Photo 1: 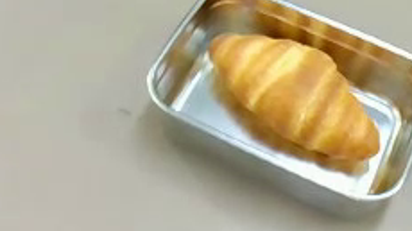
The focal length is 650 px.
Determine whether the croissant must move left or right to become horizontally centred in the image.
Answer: left
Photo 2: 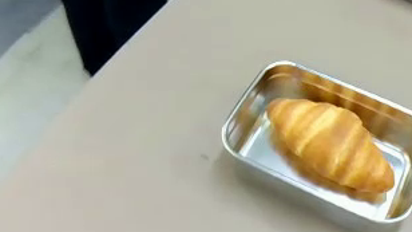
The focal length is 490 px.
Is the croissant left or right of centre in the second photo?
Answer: right
